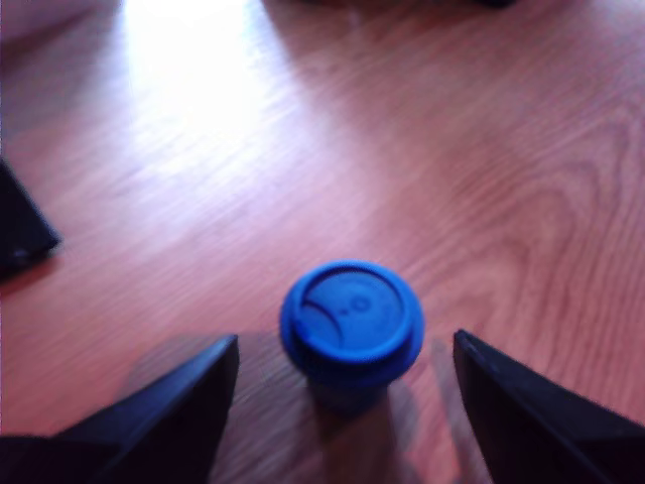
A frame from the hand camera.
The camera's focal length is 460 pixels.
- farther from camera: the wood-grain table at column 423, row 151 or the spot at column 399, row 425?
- the wood-grain table at column 423, row 151
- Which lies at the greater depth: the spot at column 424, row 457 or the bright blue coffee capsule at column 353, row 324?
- the spot at column 424, row 457
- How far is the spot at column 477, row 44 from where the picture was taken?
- 28.0 centimetres
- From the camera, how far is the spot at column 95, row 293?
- 16.4 centimetres
